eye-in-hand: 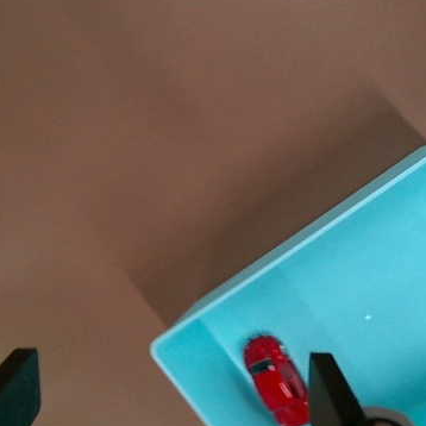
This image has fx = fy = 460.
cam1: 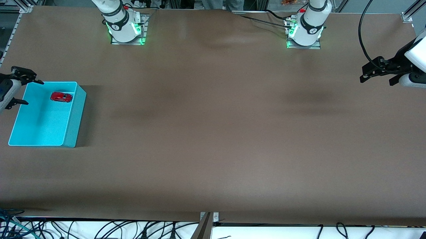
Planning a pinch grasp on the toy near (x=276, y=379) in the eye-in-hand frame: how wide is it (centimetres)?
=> 4.6
